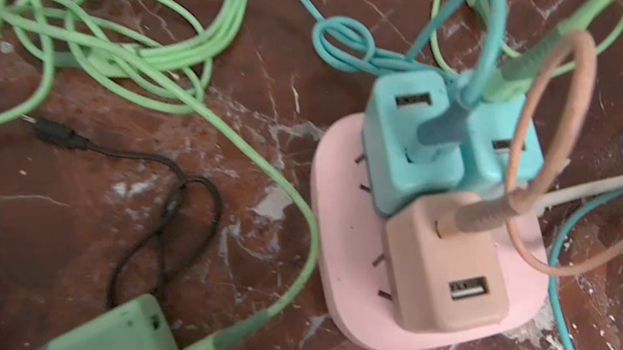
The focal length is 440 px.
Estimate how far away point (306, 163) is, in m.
0.220
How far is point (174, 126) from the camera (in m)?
0.215
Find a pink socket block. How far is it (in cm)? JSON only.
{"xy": [353, 271], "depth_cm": 17.8}
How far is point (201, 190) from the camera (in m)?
0.208
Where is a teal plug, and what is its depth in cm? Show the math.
Position in the image: (410, 98)
Edge pixels: (394, 73), (421, 194)
Size in the image = √((421 − 394)² + (194 − 73)²) = 124 px
Actual size ≈ 4.1 cm
Distance = focal length × actual size ÷ size in the image = 440 × 4.1 ÷ 124 = 14.5 cm
